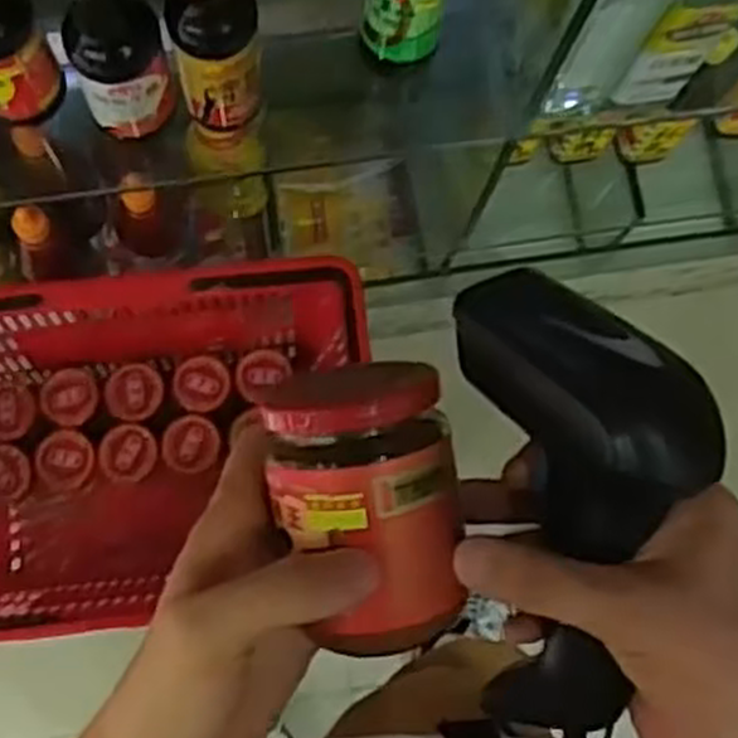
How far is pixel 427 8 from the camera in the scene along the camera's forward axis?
759 mm

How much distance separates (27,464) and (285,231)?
0.456 m

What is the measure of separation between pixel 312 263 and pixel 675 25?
1.368ft

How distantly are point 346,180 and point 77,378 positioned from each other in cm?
46.3

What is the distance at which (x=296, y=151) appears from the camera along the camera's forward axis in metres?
1.366

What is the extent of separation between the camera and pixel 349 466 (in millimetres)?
346

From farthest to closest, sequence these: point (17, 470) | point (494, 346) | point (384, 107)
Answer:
point (384, 107) → point (17, 470) → point (494, 346)

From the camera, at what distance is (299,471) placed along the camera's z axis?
13.64 inches

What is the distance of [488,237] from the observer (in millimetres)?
1424

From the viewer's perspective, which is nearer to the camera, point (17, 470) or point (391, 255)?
point (17, 470)

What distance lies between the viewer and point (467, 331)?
34.1 centimetres

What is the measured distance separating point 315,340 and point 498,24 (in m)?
0.392

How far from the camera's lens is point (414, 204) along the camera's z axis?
1.435 meters

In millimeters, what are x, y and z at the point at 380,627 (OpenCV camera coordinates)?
(4, 90, 356)

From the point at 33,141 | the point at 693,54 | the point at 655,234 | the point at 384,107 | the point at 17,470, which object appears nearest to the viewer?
the point at 693,54

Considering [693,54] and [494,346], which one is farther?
[693,54]

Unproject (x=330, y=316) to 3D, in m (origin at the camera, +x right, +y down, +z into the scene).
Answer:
(-0.040, -0.055, 1.049)

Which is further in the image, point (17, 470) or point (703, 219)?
point (703, 219)

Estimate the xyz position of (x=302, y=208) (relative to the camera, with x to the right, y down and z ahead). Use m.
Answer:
(-0.089, -0.215, 1.333)

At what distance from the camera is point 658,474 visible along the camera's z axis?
33.3 centimetres

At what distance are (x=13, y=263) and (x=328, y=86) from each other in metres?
0.510

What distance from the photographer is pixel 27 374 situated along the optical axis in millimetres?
1108

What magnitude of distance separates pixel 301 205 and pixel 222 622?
1.070m
